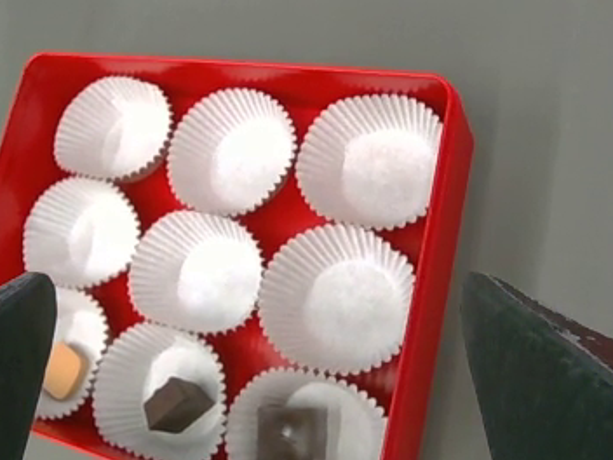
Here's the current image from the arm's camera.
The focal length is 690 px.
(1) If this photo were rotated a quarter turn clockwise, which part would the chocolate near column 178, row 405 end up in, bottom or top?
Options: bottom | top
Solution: top
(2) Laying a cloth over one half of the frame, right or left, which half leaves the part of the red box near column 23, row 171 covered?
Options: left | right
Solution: left
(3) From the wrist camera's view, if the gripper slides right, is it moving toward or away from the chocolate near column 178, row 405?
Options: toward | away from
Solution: away from
